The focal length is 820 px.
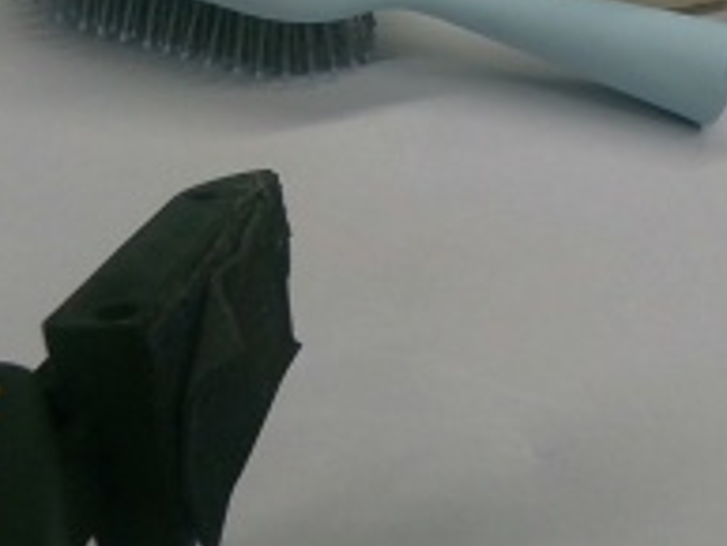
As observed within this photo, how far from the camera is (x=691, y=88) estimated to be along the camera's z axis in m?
0.229

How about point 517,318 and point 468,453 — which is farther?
point 517,318

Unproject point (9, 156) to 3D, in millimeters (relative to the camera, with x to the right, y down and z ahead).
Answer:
(-88, -29, 225)

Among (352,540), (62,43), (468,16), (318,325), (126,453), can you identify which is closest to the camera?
(126,453)

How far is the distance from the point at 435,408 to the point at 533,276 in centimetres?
4.7

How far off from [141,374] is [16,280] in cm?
13.1

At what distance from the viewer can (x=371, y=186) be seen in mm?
221

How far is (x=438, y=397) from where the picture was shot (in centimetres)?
17.6

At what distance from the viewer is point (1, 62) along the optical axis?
25.3cm

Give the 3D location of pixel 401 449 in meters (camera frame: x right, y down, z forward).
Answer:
(0.008, 0.036, 0.167)

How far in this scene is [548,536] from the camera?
154 millimetres

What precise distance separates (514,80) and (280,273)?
6.79 inches

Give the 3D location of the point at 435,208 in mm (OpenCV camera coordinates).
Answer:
(20, -17, 216)

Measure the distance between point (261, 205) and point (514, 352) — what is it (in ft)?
0.318

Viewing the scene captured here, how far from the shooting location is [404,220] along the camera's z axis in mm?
213

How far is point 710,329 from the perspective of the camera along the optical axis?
7.47 inches

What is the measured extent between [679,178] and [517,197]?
0.051m

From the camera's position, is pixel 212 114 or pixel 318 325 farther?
pixel 212 114

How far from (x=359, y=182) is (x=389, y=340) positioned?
5.4cm

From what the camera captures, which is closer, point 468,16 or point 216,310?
point 216,310

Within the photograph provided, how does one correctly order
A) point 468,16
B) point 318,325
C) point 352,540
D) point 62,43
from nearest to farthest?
point 352,540, point 318,325, point 468,16, point 62,43

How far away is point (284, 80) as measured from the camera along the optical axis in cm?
25.2

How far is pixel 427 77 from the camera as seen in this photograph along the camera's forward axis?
0.257 m
